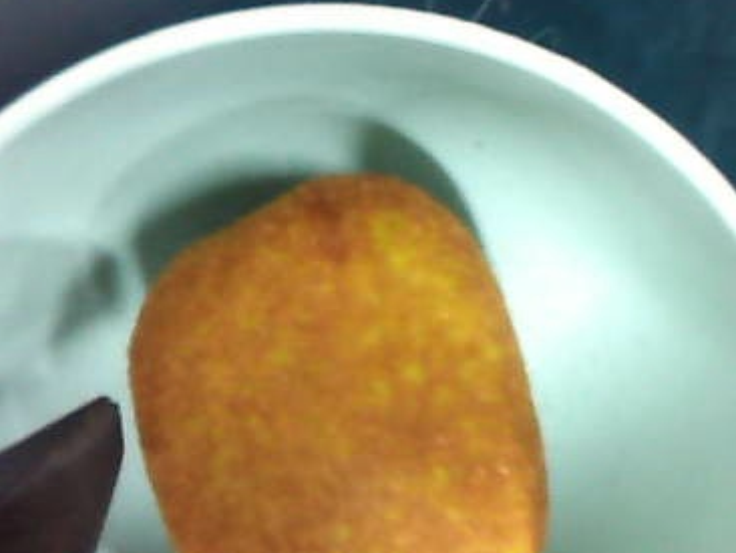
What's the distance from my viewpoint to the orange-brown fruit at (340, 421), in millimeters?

Close to 123 millimeters.

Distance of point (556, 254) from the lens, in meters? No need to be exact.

Roughly 0.15 meters from the viewpoint.

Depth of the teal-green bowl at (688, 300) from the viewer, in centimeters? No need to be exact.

About 13 centimeters.

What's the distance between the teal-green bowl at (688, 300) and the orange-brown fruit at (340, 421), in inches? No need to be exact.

Roughly 2 inches.

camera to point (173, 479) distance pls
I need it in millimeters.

130 millimeters.

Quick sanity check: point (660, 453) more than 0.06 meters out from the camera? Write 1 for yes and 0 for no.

1

